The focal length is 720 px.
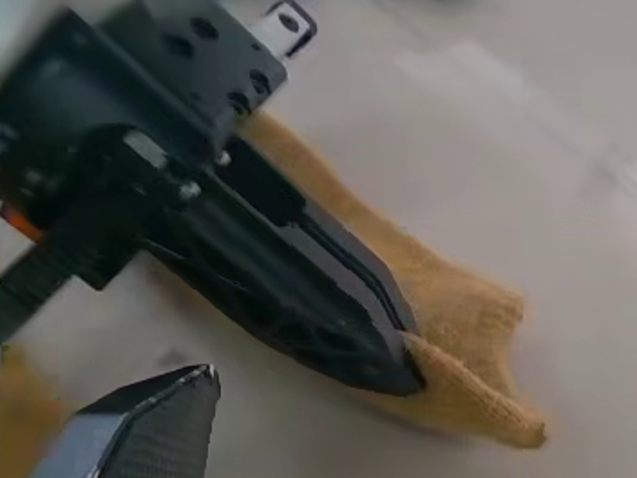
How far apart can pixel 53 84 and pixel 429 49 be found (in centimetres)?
24.3

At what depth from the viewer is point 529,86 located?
0.350 metres

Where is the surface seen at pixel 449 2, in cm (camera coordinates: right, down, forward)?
(7.2, -12.7, 39.5)

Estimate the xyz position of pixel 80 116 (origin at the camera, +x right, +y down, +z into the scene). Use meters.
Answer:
(-0.045, -0.023, 0.146)

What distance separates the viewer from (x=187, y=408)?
9.2 centimetres

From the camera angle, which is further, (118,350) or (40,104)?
(118,350)

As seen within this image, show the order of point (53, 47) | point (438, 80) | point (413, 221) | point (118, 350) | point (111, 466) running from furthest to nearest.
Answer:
1. point (438, 80)
2. point (413, 221)
3. point (118, 350)
4. point (53, 47)
5. point (111, 466)

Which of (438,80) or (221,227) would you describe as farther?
(438,80)

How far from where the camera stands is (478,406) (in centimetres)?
17.5

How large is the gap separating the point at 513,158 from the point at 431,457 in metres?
0.157

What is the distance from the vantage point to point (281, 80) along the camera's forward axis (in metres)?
0.176

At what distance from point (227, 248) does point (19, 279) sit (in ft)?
0.135

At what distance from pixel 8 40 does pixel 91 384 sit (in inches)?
3.57

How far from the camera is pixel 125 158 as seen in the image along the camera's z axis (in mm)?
149

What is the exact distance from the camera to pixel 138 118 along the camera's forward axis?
0.493 feet

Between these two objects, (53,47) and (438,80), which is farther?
(438,80)

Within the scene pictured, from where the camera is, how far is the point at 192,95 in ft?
0.509

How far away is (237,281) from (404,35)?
237 millimetres

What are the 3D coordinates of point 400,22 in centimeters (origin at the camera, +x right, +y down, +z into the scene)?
(4.2, -10.8, 37.0)

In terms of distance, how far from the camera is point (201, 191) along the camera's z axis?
0.514 ft

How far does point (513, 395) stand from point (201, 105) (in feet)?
0.381

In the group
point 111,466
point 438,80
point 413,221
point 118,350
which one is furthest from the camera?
point 438,80

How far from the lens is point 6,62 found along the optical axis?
14.2 centimetres
